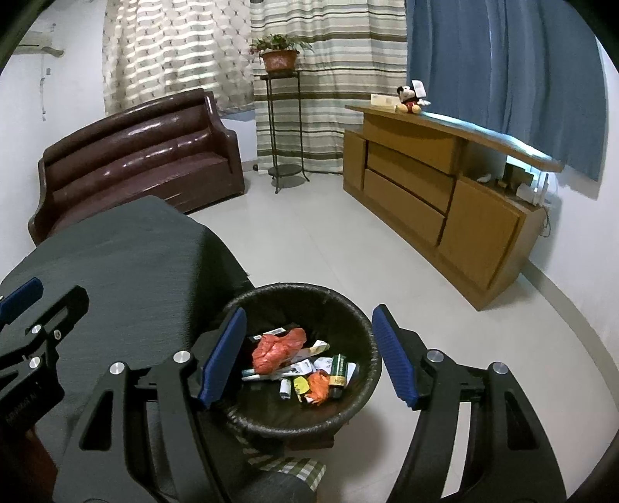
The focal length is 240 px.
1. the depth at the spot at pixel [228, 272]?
~36.5 cm
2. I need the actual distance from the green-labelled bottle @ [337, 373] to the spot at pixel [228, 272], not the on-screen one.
~22.7 cm
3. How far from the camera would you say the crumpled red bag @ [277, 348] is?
~31.9 cm
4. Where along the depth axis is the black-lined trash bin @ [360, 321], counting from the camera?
~32.0 cm
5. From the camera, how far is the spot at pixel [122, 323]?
~18.5 cm
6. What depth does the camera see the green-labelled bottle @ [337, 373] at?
~30.4 cm
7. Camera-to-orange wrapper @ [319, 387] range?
~29.7 cm
